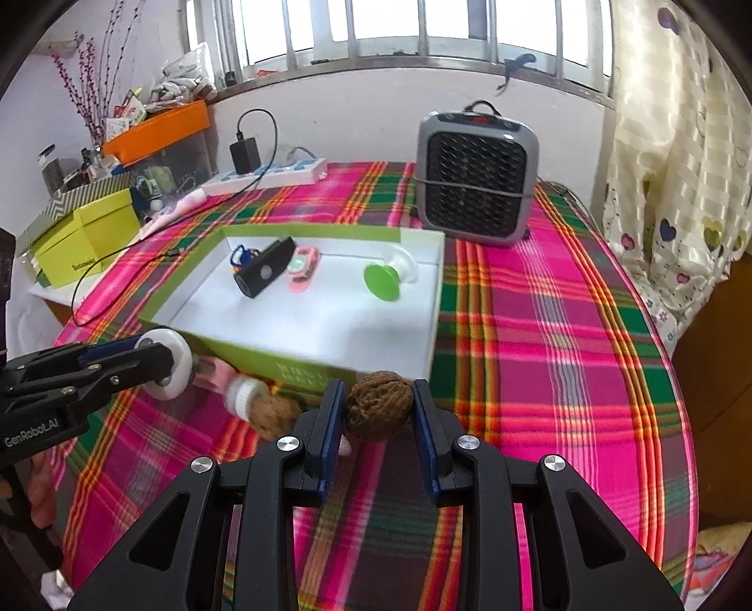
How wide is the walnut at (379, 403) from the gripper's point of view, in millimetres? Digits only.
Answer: 23
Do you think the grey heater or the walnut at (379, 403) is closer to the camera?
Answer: walnut
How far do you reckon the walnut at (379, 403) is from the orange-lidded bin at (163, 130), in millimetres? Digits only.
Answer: 648
